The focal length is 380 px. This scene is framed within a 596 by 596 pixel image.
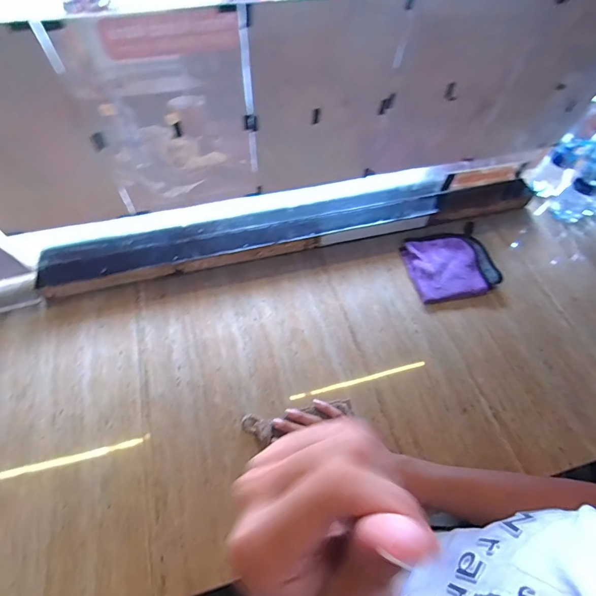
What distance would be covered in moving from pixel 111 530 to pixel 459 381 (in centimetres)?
55.1

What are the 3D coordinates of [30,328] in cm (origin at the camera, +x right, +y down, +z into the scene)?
(-46.1, 5.3, 65.0)

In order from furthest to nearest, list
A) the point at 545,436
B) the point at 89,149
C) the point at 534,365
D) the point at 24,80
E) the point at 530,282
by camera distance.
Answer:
1. the point at 530,282
2. the point at 534,365
3. the point at 545,436
4. the point at 89,149
5. the point at 24,80

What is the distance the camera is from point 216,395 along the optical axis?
0.602 meters

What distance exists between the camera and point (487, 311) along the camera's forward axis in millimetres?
689

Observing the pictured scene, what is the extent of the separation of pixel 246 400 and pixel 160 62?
474mm

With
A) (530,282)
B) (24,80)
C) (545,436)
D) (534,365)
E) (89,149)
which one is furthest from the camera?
(530,282)

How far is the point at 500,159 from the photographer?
75.8 cm

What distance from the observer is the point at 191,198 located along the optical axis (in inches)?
24.96

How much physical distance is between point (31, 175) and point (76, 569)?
20.35 inches

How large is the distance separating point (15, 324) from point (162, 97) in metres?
0.470

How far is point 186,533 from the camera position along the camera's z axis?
0.499 meters

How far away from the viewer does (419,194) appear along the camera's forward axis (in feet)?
2.578

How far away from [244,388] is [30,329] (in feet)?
1.272

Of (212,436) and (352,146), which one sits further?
(352,146)

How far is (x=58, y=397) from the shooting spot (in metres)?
0.587

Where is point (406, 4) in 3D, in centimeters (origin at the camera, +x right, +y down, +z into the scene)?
(13.3, -35.9, 46.2)

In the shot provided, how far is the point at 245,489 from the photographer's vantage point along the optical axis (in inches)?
6.27

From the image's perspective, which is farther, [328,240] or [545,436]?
[328,240]

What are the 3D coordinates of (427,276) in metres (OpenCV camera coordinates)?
(0.245, -0.041, 0.714)

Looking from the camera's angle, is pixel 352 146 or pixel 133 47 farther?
pixel 352 146

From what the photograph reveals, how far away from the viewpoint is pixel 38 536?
1.627 ft

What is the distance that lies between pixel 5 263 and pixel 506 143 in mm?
983
